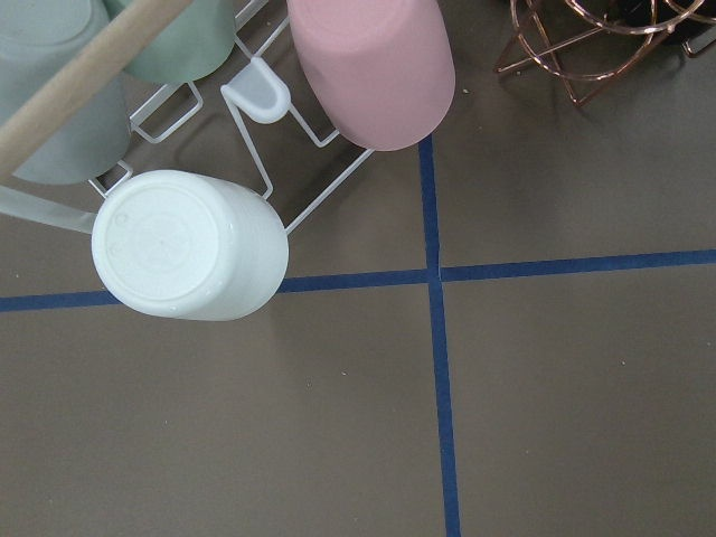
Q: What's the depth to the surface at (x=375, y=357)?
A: 35.7 centimeters
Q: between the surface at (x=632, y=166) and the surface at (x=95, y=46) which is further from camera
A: the surface at (x=632, y=166)
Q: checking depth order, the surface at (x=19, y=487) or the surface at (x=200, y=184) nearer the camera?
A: the surface at (x=200, y=184)
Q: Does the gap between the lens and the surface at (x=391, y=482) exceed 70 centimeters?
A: no
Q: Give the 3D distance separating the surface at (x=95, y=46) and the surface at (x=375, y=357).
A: 24.5 centimeters
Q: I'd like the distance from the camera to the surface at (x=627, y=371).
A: 35.6 centimeters
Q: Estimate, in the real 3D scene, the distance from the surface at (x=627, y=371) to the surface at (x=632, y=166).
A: 14.2 centimeters
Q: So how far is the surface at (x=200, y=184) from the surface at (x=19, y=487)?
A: 29.4 centimeters
